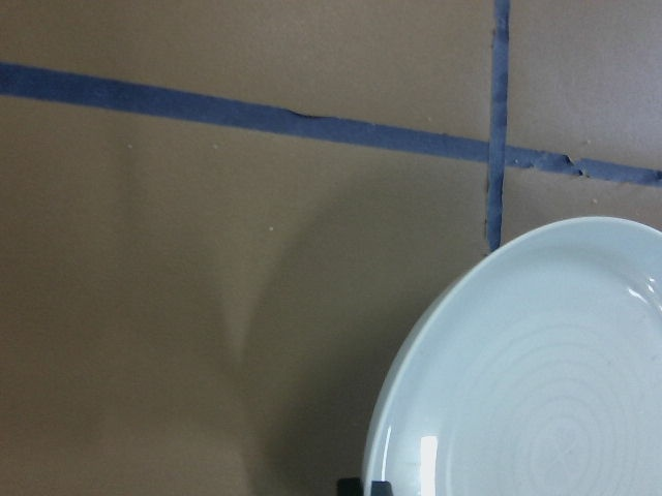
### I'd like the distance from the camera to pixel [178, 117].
6.4 inches

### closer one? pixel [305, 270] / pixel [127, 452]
Pixel [127, 452]

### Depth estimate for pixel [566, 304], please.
8.0 inches

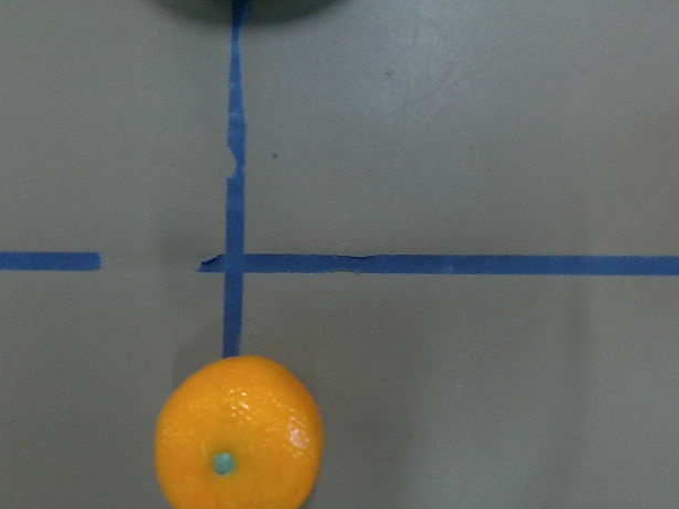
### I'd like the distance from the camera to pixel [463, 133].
10.5 inches

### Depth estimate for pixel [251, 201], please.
10.7 inches

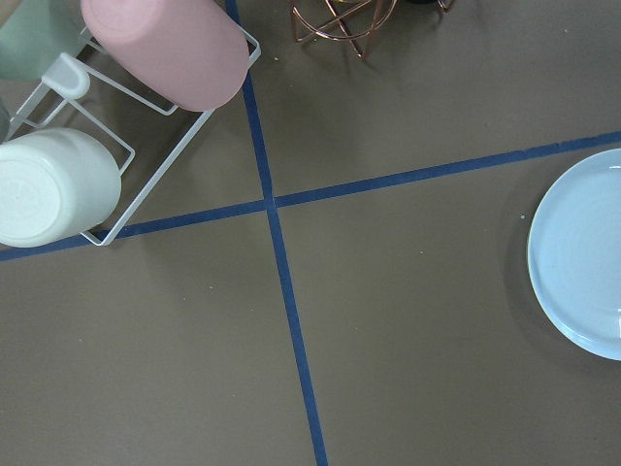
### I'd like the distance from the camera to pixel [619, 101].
16.0 inches

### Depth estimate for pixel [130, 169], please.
15.7 inches

